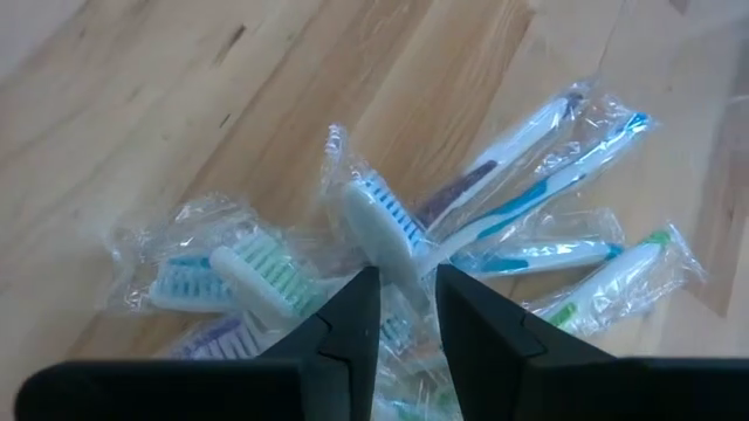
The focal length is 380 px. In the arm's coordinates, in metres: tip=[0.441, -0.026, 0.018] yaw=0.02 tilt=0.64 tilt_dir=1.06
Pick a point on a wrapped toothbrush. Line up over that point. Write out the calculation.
Wrapped toothbrush: at (377, 229)
Where the gripper would land: (406, 280)
Error right in the image ≈ -0.010 m
Error up in the image ≈ 0.015 m
Image right, in the arm's axes = (cos(yaw), sin(yaw)) = (cos(0.02), sin(0.02)) = (1.000, 0.020)
Image up, in the arm's axes = (-sin(yaw), cos(yaw)) = (-0.020, 1.000)
Move = error right * image right + error up * image up = -0.010 * (1.000, 0.020) + 0.015 * (-0.020, 1.000) = (-0.010, 0.015) m
Target = tip + move = (0.441, -0.026) + (-0.010, 0.015) = (0.431, -0.011) m
Length of the move = sqrt((-0.010)^2 + 0.015^2) = 0.018 m
Lined up already (within 0.02 m)? 0.018 < 0.02, so yes
